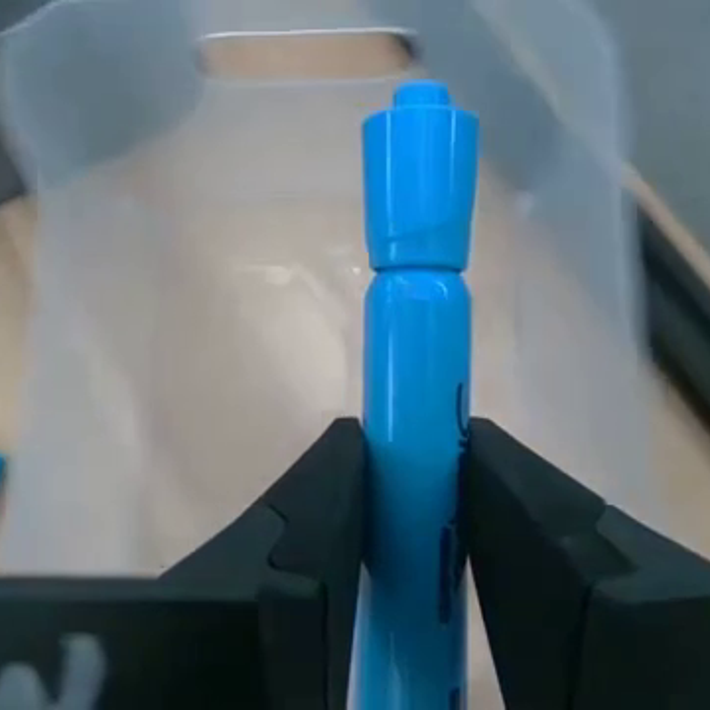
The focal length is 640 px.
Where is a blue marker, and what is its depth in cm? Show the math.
Position in the image: (411, 338)
Opposite edges: (363, 394), (468, 397)
Span in the image = √((468 − 363)² + (397 − 394)²) = 105 px
Physical span ≈ 1.6 cm
Distance = focal length × physical span / span in the image = 640 × 1.6 / 105 = 9.8 cm
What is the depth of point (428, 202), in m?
0.10
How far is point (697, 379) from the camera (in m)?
0.19
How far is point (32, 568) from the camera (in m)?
0.20
